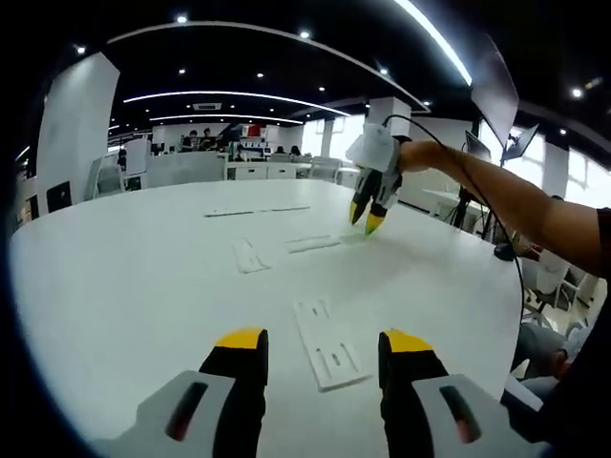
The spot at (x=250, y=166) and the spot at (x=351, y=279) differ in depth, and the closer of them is the spot at (x=351, y=279).
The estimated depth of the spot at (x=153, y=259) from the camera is 23.6cm.
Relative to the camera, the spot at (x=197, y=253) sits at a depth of 27.7cm.
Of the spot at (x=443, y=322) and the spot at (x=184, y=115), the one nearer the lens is the spot at (x=443, y=322).
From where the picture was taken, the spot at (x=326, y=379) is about 12.9cm away.
